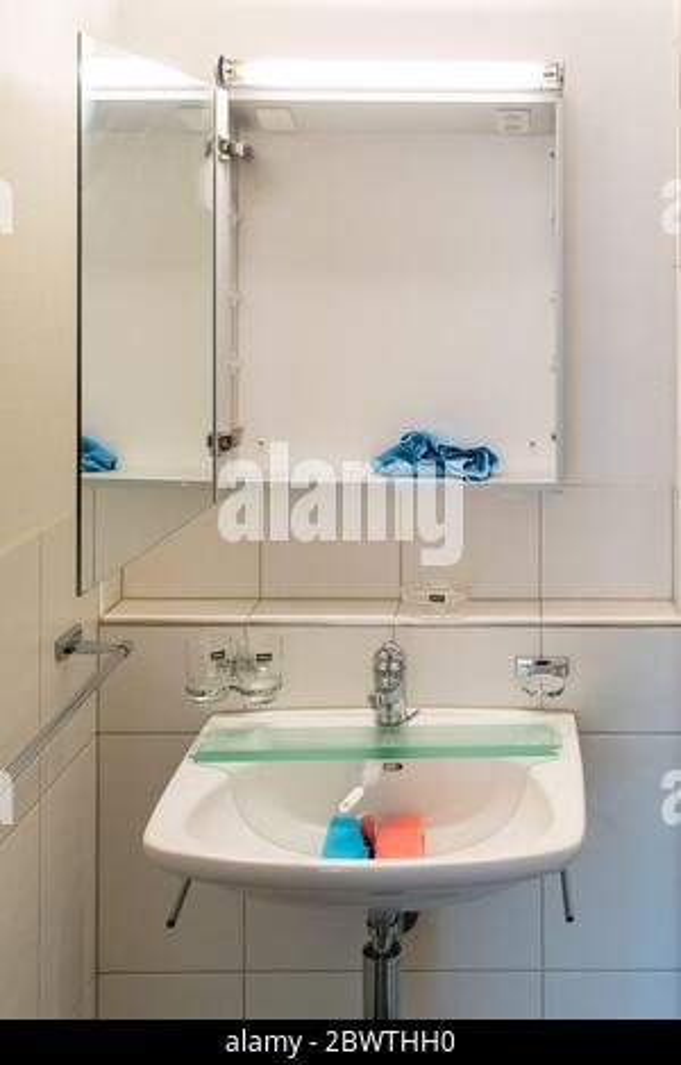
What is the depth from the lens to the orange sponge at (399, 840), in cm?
138.0
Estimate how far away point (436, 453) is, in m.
1.65
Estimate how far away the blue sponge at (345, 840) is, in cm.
133.7
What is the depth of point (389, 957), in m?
1.41
